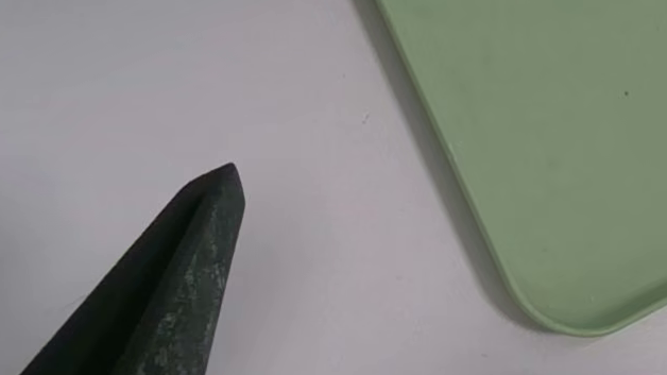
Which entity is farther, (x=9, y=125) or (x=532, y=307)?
(x=9, y=125)

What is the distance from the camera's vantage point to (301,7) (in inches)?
11.43

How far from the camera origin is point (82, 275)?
0.266 metres

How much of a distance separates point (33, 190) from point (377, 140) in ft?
0.423

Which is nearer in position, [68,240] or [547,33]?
[68,240]

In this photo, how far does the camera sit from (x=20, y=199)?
272 millimetres

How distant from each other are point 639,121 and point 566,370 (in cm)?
11.2

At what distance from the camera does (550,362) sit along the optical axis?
26.1 centimetres

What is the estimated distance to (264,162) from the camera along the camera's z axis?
10.88 inches

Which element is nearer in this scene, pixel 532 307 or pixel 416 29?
pixel 532 307

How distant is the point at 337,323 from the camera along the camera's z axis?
26.3 cm

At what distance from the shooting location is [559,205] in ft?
0.897

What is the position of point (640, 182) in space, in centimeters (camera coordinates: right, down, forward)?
(13.1, -0.3, 27.6)

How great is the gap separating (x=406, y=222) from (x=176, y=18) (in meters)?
0.122

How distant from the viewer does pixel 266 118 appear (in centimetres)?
28.0

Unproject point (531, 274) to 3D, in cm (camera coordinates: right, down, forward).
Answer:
(8.0, 3.5, 26.7)

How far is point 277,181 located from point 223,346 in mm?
66

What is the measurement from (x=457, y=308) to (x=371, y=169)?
0.213ft

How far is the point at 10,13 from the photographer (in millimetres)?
287

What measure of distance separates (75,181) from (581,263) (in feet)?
0.651

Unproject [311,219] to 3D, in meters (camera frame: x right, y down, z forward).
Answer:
(-0.007, 0.013, 0.272)
